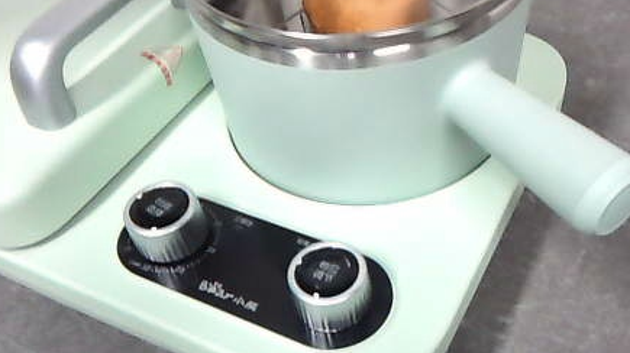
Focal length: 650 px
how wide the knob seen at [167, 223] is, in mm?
33
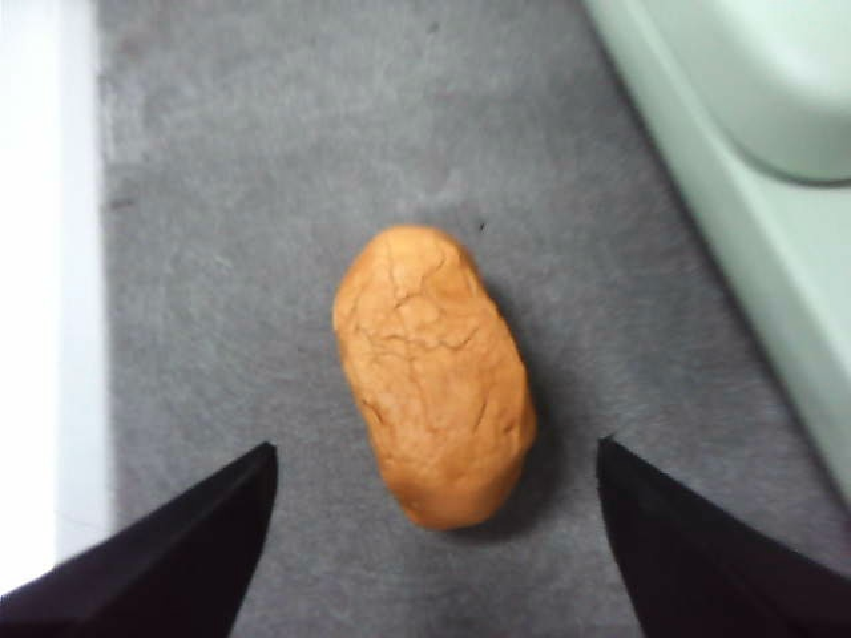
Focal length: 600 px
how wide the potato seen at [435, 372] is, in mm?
46
